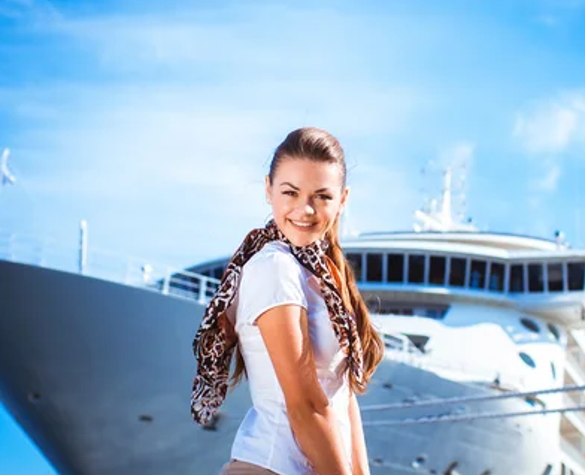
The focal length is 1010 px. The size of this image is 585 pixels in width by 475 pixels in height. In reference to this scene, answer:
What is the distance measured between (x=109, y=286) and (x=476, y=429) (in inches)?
246

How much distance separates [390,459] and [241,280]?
13.0m

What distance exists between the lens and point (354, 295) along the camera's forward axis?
7.55 ft

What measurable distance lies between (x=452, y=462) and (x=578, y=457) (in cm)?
783

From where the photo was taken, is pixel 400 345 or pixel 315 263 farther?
pixel 400 345

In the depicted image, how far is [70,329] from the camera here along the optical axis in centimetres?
1390

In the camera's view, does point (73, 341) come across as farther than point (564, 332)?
No

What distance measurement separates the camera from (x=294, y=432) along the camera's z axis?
79.5 inches

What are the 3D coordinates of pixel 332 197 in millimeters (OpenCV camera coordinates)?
(87, -87, 2225)

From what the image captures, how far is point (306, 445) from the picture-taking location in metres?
1.99

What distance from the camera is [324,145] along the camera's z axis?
2215 millimetres

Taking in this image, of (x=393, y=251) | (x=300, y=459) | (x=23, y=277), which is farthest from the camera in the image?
(x=393, y=251)

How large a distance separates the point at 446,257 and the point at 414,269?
69 cm

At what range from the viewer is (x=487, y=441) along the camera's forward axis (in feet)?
52.8

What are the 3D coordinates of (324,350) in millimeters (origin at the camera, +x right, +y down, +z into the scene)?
(67, 236, 2116)

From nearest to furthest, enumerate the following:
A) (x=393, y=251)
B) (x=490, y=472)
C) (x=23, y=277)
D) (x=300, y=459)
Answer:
(x=300, y=459)
(x=23, y=277)
(x=490, y=472)
(x=393, y=251)

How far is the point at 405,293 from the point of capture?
64.2 feet

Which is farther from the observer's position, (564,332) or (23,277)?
(564,332)

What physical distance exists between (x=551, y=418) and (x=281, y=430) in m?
17.0

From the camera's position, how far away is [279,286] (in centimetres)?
203

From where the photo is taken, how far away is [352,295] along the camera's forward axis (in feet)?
7.55

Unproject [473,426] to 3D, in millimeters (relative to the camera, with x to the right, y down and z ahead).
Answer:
(2866, 2987, 15834)

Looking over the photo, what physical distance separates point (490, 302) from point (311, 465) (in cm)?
1807
